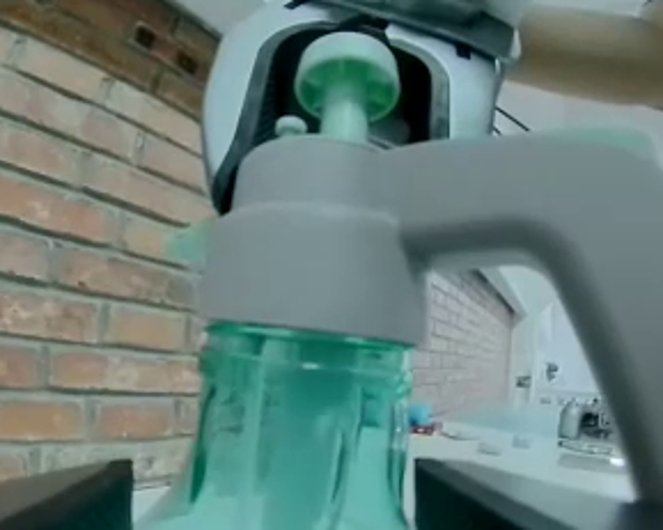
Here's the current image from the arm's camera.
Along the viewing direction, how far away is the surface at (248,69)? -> 11.8 centimeters.
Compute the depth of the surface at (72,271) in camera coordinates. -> 32.2 centimeters.
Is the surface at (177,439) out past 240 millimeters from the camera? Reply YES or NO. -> YES.
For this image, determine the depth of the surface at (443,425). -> 98.6 centimeters.
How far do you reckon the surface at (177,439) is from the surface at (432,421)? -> 83.7 centimeters.
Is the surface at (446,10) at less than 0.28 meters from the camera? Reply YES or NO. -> YES.
